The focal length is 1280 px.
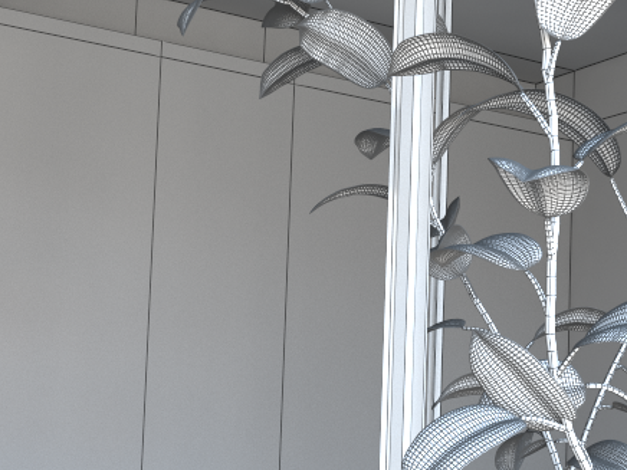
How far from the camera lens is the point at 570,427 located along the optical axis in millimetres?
1191

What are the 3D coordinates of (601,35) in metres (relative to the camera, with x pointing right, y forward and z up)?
(2.07, 9.35, 1.43)

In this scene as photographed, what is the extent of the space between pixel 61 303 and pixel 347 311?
2.07 m

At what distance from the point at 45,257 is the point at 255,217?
149 cm

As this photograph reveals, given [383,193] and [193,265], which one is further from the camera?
[193,265]

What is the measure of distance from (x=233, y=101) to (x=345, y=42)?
22.3 ft

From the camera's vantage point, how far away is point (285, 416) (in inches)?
334

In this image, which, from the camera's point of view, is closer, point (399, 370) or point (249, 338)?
point (399, 370)

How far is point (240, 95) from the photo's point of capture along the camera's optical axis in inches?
339

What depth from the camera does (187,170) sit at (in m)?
8.34

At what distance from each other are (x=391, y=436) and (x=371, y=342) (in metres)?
7.41

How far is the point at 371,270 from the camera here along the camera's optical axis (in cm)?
898

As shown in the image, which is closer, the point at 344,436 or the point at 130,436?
the point at 130,436

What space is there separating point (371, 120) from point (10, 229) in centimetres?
278

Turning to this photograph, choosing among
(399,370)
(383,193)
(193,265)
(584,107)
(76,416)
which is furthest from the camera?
(193,265)

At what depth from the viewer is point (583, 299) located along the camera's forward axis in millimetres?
9772

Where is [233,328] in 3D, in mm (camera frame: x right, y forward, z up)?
(-525, 8359, -616)

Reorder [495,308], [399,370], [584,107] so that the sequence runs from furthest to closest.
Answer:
[495,308] > [399,370] > [584,107]

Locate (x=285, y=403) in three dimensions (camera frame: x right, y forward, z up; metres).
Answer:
(-0.19, 8.49, -1.13)

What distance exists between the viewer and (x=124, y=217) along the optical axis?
807cm

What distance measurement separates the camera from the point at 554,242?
1170 millimetres

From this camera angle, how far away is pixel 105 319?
7.91 m

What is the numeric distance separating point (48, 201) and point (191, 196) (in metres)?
0.98
